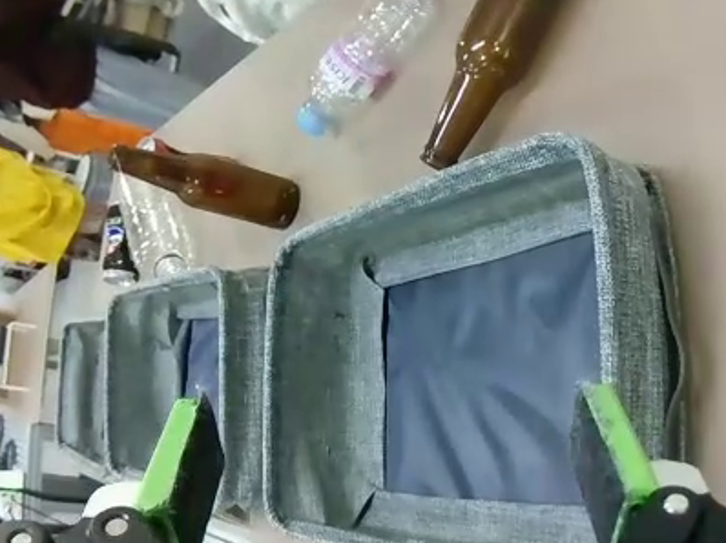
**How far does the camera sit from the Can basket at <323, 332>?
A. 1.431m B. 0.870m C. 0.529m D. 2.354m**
C.

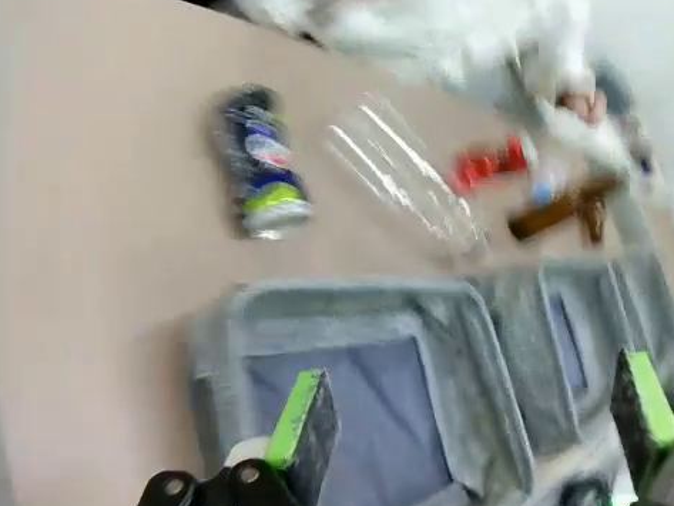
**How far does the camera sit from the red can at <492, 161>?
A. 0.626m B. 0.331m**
A.

